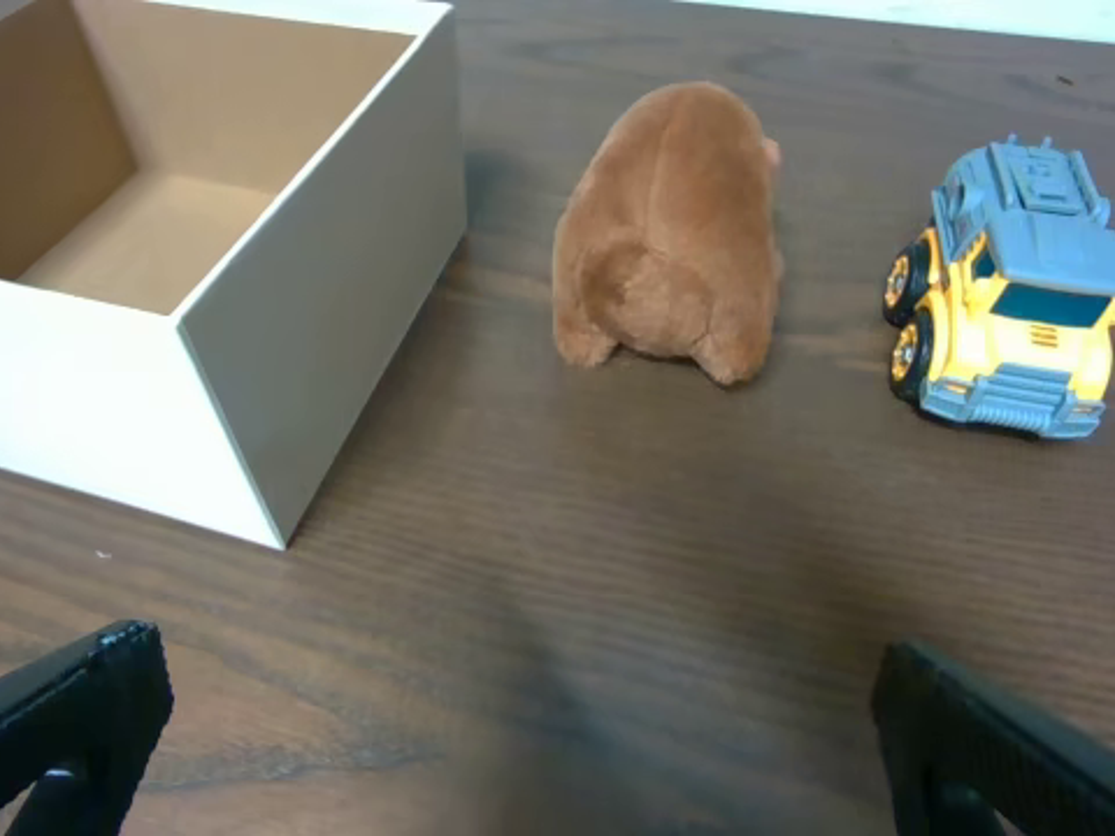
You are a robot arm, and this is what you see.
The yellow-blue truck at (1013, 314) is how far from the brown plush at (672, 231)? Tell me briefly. About 115 mm, straight-line.
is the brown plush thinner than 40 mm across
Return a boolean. False
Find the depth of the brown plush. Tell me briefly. Roughly 248 mm.
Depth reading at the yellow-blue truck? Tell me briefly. Looks like 245 mm.
